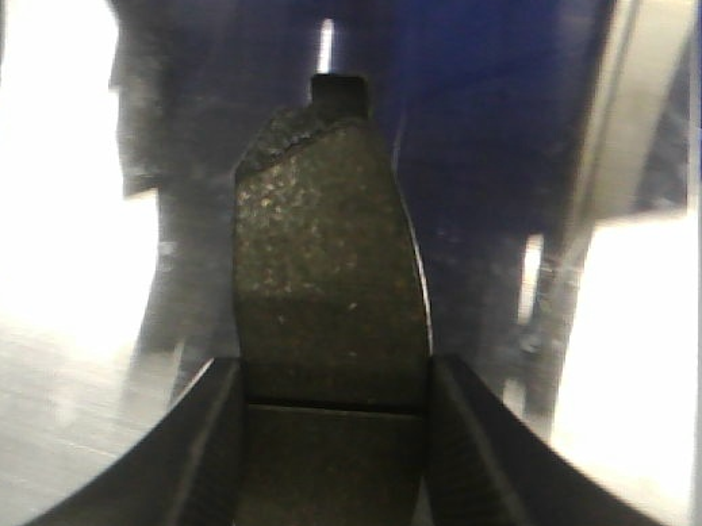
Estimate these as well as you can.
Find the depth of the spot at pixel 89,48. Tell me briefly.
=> It's roughly 45.7 centimetres from the lens.
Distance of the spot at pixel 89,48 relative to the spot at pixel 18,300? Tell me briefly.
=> 19.1 centimetres or so.
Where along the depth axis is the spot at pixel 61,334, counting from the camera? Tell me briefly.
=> The camera is 35.8 centimetres from the spot at pixel 61,334.
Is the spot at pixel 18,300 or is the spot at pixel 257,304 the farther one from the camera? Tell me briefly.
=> the spot at pixel 18,300
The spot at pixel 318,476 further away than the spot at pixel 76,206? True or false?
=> false
